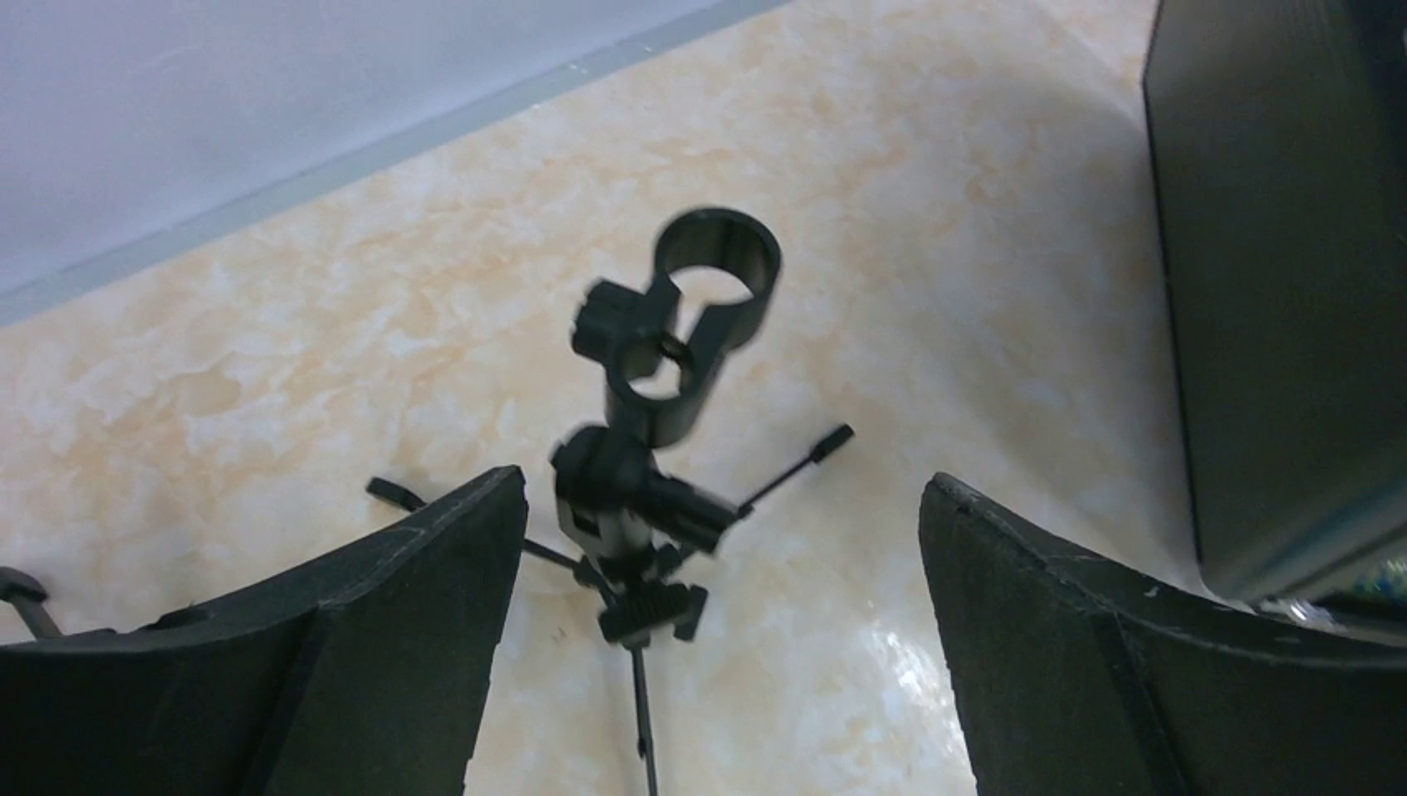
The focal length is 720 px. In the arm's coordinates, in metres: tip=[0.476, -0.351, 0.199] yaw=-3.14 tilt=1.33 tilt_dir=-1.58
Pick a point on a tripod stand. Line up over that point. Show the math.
Tripod stand: pixel (623, 501)
Going straight down, the gripper lands at: (692, 624)
Error right in the picture ≈ -0.017 m
Error up in the picture ≈ -0.008 m, ignoring height (the point only appears above the landing spot because of the viewpoint)
Picture right, in the arm's axes = (cos(yaw), sin(yaw)) = (cos(-3.14), sin(-3.14)) = (-1.000, -0.002)
Picture up, in the arm's axes = (-sin(yaw), cos(yaw)) = (0.002, -1.000)
Move = error right * picture right + error up * picture up = -0.017 * (-1.000, -0.002) + (-0.008) * (0.002, -1.000) = (0.017, 0.008) m
Target = tip + move = (0.476, -0.351) + (0.017, 0.008) = (0.493, -0.343) m
Distance to move = sqrt(0.017^2 + 0.008^2) = 0.019 m
Already lined up (within 0.02 m)? 0.019 < 0.02, so yes
